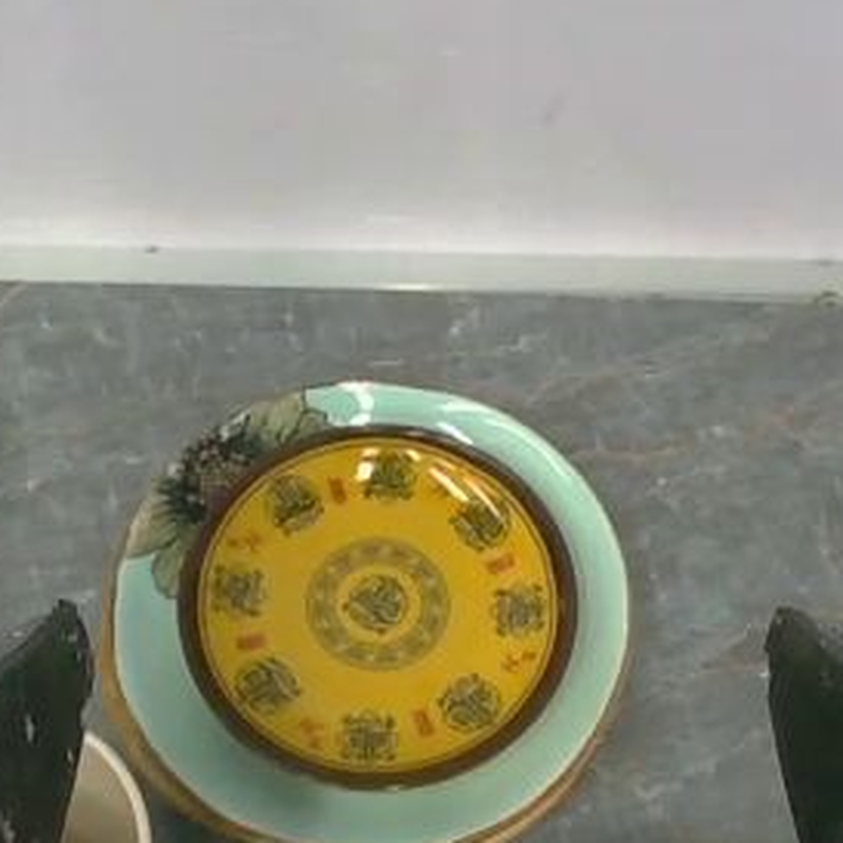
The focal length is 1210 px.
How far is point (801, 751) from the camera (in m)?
0.137
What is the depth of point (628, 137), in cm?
55.0
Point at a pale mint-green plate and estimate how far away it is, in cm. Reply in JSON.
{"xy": [443, 822], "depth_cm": 42.3}
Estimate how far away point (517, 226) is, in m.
0.597
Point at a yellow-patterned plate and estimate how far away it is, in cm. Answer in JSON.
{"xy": [375, 591], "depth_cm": 47.5}
